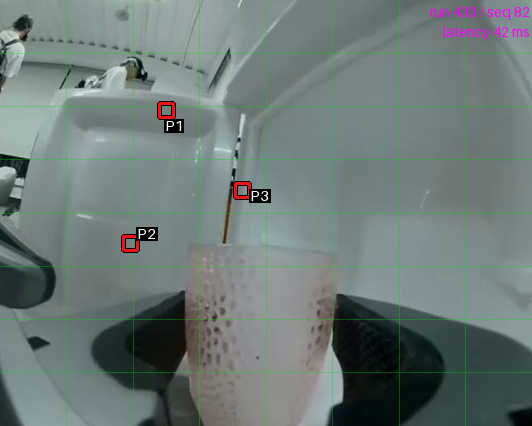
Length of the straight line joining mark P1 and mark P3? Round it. The distance is about 15 cm.
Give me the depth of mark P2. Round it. Its depth is about 21 cm.
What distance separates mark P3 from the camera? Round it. About 22 cm from the camera.
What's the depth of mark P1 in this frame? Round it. Depth: 20 cm.
